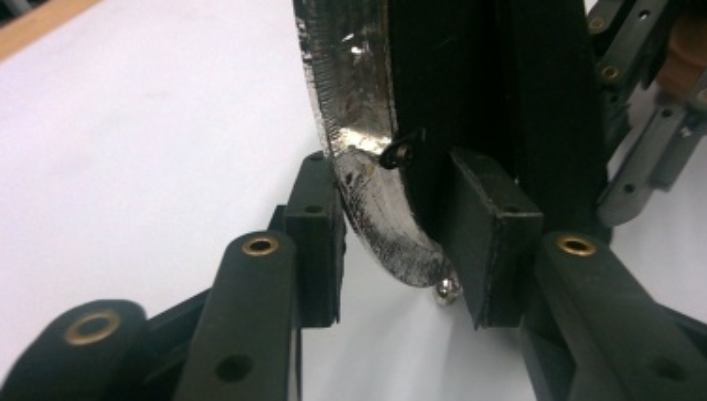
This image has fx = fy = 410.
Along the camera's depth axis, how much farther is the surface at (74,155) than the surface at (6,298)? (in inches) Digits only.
2.2
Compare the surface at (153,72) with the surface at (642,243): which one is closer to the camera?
surface at (642,243)
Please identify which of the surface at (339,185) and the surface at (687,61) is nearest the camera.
surface at (339,185)
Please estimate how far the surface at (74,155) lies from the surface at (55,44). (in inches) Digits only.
5.8
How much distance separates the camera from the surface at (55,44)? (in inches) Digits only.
12.7
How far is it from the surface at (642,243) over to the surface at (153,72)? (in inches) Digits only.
11.9
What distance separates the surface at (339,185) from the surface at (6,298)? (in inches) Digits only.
6.8
